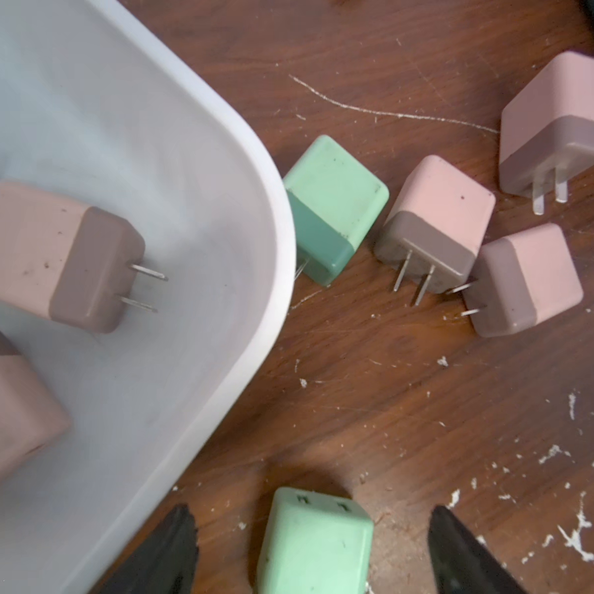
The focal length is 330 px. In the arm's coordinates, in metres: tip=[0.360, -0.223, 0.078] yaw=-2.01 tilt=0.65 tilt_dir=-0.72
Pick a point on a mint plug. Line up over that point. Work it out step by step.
Mint plug: pixel (314, 545)
Where the gripper would land: (280, 462)
Gap right in the image ~ 0.010 m
Gap up in the image ~ -0.023 m
Image right, in the arm's axes = (cos(yaw), sin(yaw)) = (cos(-2.01), sin(-2.01)) = (-0.425, -0.905)
Image up, in the arm's axes = (-sin(yaw), cos(yaw)) = (0.905, -0.425)
Move = gap right * image right + gap up * image up = 0.010 * (-0.425, -0.905) + (-0.023) * (0.905, -0.425) = (-0.025, 0.001) m
New position = tip + move = (0.360, -0.223) + (-0.025, 0.001) = (0.335, -0.222) m
Length of the move = sqrt((-0.025)**2 + 0.001**2) = 0.025 m
Lined up already (within 0.02 m)? 0.025 >= 0.02, so no
